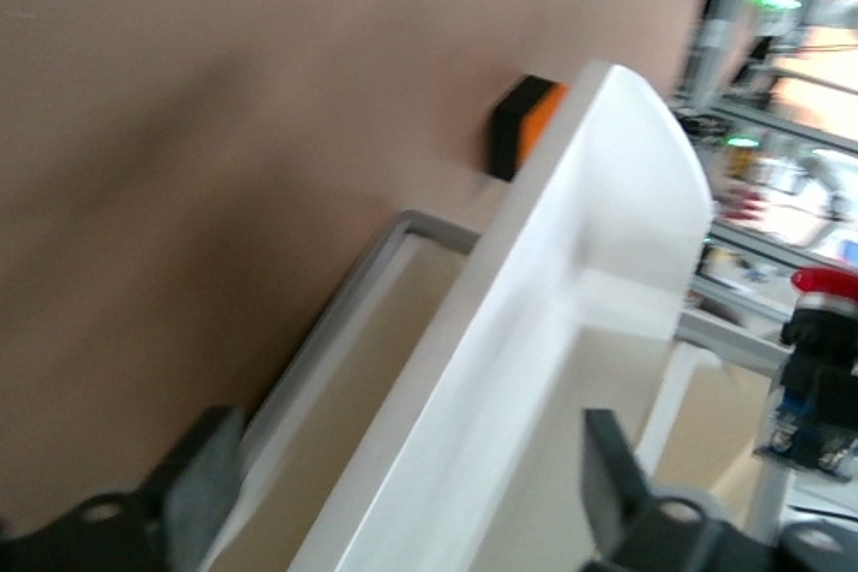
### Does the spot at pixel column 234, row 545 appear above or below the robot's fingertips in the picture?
below

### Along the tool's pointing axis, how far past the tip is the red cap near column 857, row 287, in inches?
9.9 inches

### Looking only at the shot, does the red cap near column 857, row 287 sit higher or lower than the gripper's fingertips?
higher

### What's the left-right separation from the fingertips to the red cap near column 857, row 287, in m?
0.264 meters to the right

